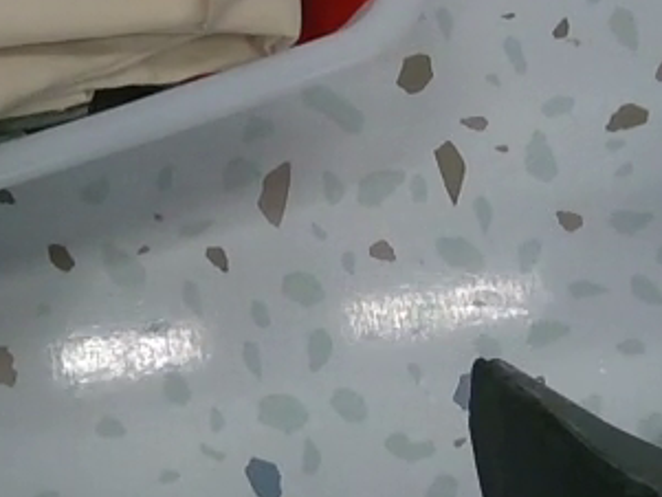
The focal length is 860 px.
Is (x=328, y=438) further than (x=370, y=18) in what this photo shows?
Yes

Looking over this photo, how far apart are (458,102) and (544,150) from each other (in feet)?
0.136

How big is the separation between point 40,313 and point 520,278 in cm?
19.8

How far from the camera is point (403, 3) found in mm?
266

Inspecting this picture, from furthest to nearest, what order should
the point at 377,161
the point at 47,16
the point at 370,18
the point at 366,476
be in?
1. the point at 377,161
2. the point at 366,476
3. the point at 370,18
4. the point at 47,16

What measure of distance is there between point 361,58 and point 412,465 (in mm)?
165

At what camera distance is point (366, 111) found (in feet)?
1.208

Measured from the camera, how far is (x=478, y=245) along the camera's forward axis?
0.360 m

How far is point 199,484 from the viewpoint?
337 millimetres

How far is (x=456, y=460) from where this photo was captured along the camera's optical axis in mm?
344

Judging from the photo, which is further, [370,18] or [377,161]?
[377,161]

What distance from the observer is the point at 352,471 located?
34.1 centimetres

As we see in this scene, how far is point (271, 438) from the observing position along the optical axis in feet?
1.122

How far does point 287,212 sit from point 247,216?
17 millimetres

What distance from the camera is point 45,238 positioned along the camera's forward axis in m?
0.352

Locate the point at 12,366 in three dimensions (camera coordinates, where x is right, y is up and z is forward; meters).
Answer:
(-0.131, -0.048, 0.342)

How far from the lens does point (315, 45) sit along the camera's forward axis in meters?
0.262

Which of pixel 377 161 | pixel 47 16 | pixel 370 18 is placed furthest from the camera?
pixel 377 161

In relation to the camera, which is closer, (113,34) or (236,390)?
(113,34)

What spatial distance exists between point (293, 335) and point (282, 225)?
0.046 metres

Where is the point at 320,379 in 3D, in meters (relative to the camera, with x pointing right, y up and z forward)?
(-0.005, -0.052, 0.347)

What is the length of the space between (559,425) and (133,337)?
261 mm

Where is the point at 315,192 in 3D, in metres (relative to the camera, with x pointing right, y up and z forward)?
(-0.007, 0.024, 0.361)
